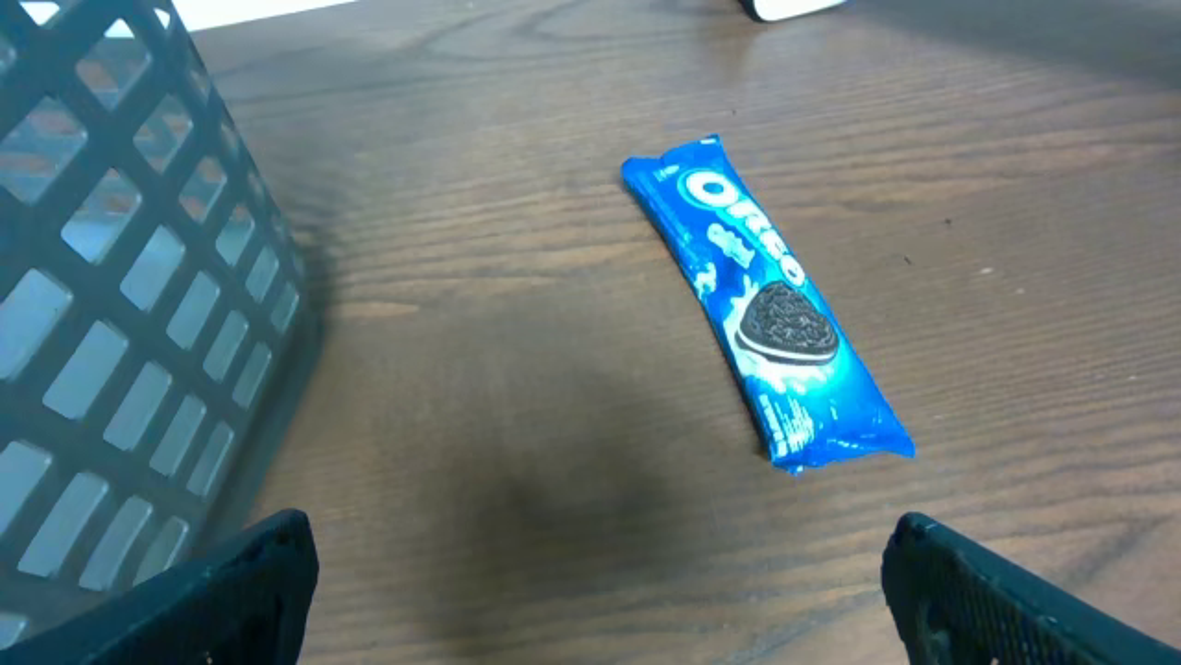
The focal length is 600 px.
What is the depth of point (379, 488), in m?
0.263
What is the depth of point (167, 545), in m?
0.202
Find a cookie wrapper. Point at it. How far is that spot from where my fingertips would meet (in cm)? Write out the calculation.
Where the fingertips would meet: pixel (588, 546), depth ≈ 9.5 cm
Cookie wrapper: pixel (825, 422), depth ≈ 24.1 cm
Forward = object depth − fingertip depth = 24.1 − 9.5 = 14.6 cm
Right of the fingertips ≈ 9.4 cm
Down from the fingertips ≈ 0.2 cm
Distance = √(forward² + right² + down²) = √(14.6² + 9.4² + 0.2²) = 17.4 cm
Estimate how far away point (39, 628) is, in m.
0.157
